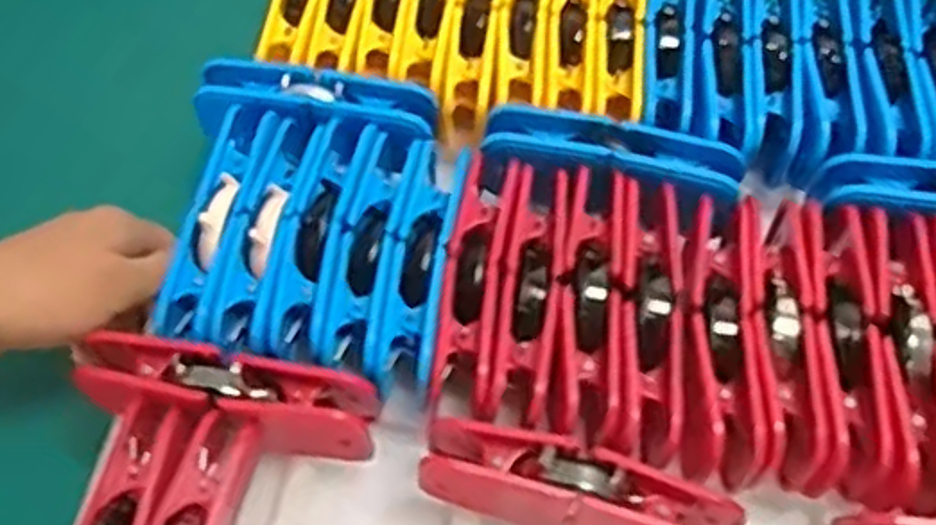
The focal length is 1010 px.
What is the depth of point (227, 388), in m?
0.366
